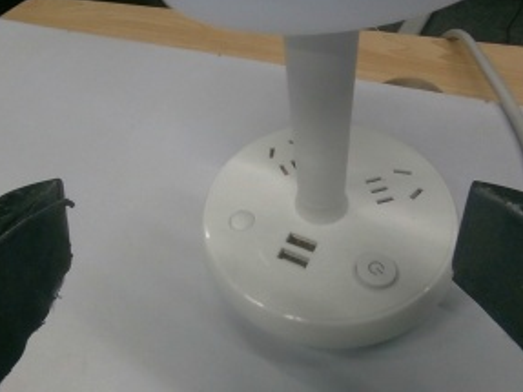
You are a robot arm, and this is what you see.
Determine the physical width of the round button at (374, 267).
1.5 centimetres.
